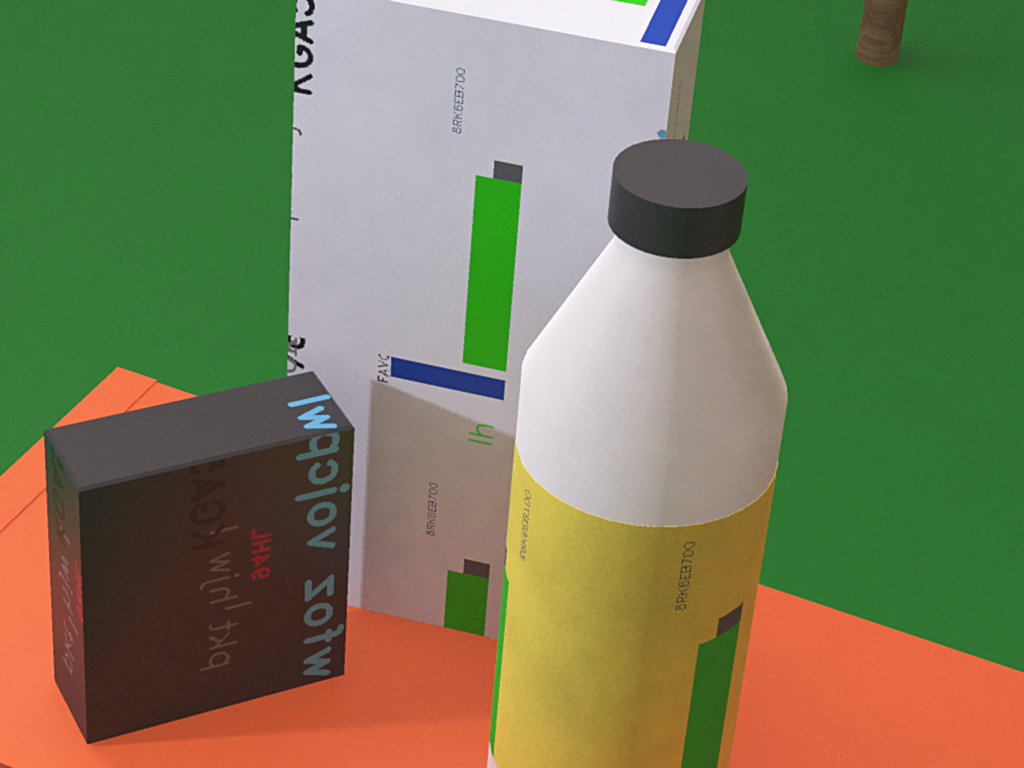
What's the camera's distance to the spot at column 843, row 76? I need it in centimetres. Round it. 168 cm from the camera.
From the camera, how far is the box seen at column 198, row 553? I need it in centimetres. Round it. That's 66 cm.
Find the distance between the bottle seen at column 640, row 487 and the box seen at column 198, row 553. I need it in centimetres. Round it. Approximately 13 cm.
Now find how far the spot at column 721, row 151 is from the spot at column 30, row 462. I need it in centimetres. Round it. That's roughly 28 cm.
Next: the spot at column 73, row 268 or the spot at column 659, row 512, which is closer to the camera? The spot at column 659, row 512, it seems.
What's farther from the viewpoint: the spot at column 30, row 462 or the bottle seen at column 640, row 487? The spot at column 30, row 462 is further.
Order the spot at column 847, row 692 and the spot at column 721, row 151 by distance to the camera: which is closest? The closer one is the spot at column 721, row 151.
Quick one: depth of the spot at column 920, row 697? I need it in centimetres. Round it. Estimated at 71 cm.
